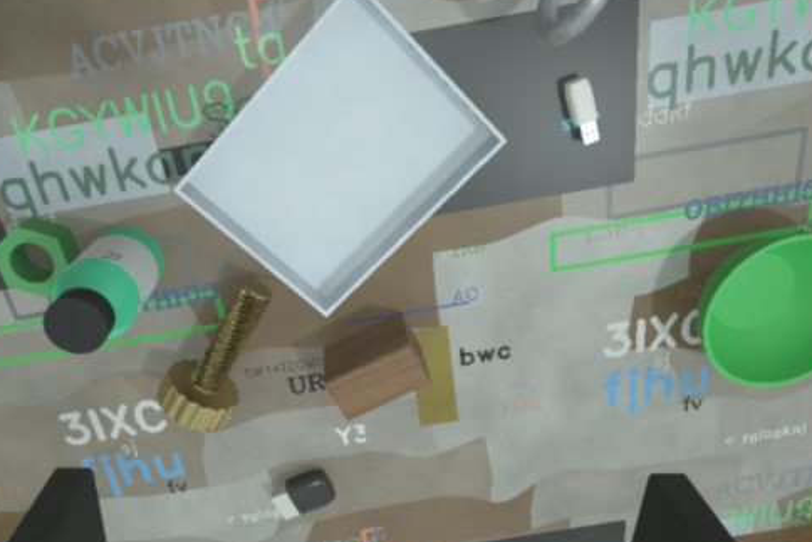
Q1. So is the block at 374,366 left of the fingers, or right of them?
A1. right

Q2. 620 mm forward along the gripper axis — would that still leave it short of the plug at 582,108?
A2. no

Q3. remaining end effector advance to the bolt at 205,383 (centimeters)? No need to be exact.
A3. around 25 cm

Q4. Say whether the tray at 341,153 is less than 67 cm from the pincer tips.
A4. yes

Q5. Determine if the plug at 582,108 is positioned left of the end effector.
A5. no

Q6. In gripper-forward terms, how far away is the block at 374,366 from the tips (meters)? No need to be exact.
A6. around 0.24 m

